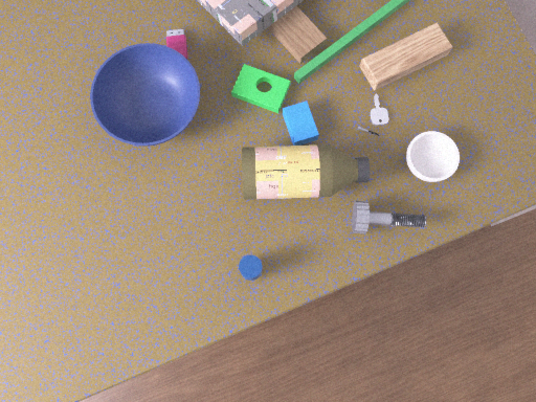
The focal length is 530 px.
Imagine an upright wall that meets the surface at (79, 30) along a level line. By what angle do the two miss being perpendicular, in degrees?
0
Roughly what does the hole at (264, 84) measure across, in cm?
2.1
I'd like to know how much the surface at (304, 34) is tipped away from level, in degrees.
0
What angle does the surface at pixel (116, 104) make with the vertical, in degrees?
48
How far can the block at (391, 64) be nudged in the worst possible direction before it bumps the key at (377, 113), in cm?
0.5
